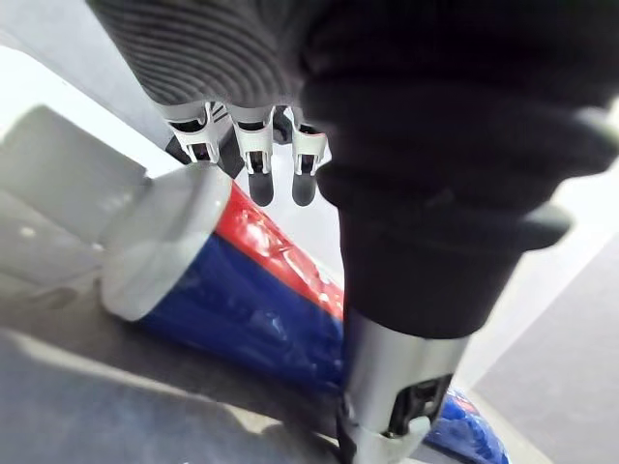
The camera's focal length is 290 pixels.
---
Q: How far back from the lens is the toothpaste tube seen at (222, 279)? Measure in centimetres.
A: 7.5 cm.
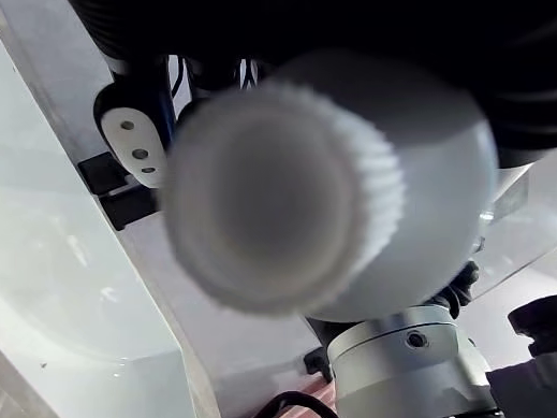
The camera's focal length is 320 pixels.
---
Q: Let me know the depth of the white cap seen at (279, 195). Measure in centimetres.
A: 6.6 cm.
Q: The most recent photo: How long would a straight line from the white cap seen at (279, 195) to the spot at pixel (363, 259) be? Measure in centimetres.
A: 2.3 cm.
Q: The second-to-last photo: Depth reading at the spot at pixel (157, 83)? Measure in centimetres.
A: 8.0 cm.
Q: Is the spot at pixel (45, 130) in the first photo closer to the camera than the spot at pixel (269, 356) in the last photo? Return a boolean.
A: True
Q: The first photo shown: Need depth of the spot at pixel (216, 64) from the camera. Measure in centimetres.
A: 6.8 cm.
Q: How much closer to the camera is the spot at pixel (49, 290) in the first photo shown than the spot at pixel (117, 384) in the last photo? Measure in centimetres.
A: 32.6 cm.
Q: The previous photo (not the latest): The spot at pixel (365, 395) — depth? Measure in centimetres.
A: 7.4 cm.
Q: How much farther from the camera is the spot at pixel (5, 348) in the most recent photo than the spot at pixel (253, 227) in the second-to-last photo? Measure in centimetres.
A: 23.2 cm.
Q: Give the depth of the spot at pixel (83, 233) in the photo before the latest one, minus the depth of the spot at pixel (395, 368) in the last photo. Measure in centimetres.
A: -11.1 cm.
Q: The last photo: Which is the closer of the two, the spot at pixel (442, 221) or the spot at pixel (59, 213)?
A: The spot at pixel (442, 221).
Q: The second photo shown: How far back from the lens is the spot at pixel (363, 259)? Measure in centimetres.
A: 6.9 cm.
